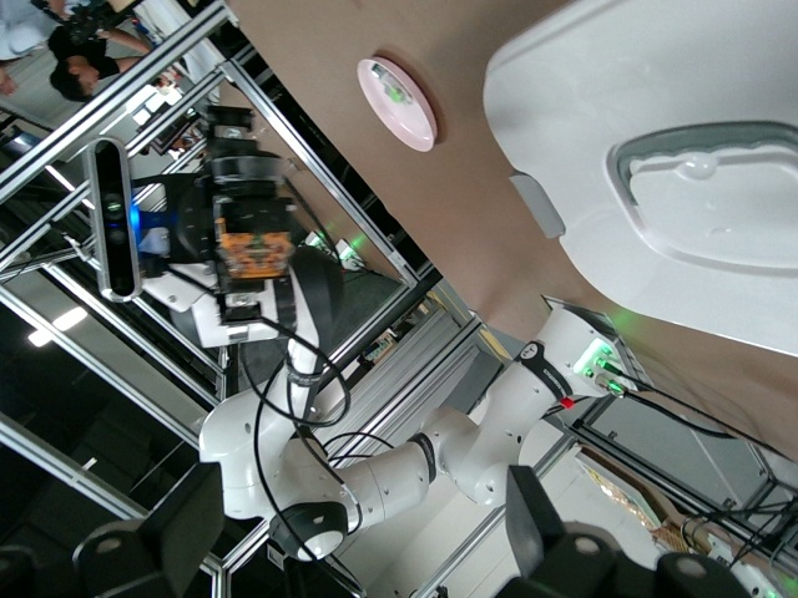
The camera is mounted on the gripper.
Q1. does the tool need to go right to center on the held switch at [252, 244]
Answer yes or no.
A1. No.

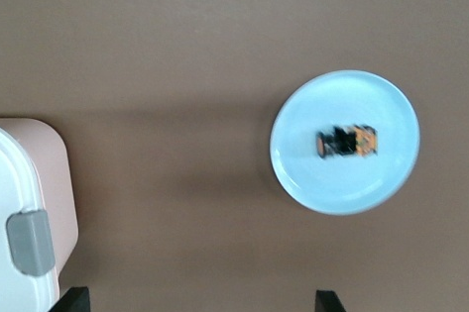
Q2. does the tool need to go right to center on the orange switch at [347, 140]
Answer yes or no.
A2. Yes.

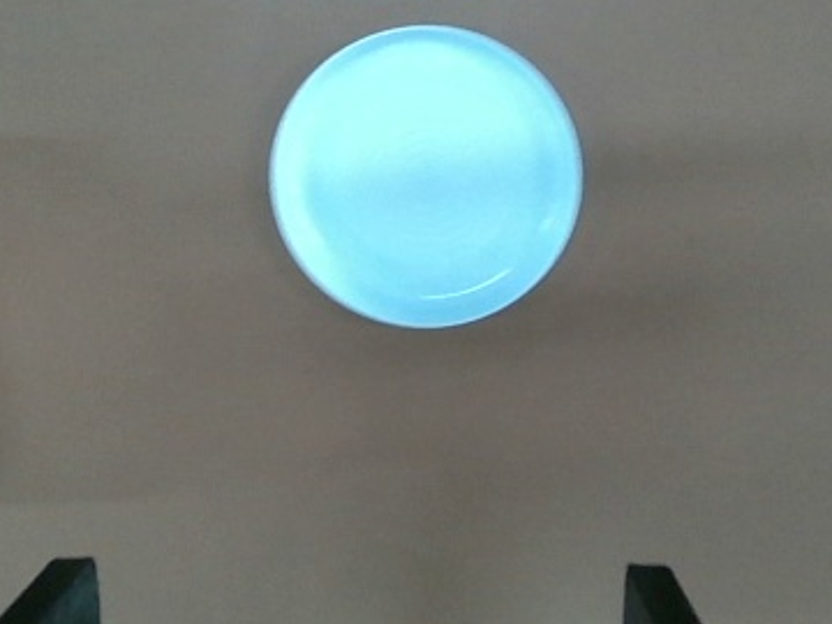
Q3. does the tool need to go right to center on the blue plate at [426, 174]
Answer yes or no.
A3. Yes.

